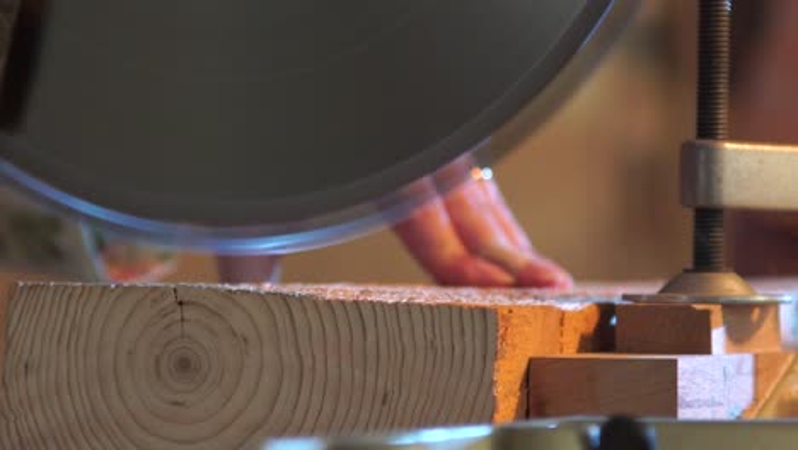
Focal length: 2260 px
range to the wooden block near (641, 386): 652 mm
